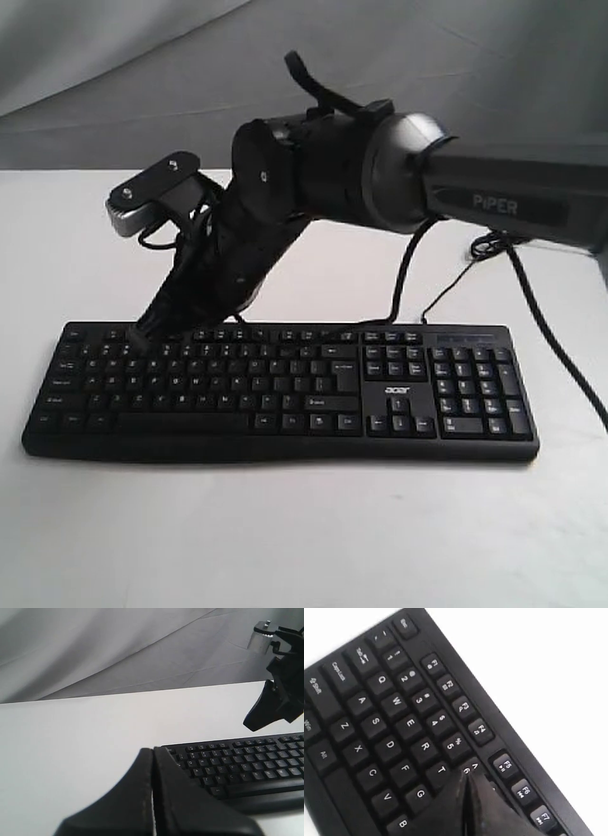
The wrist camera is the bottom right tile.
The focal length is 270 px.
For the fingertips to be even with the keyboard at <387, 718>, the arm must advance 71 millimetres.
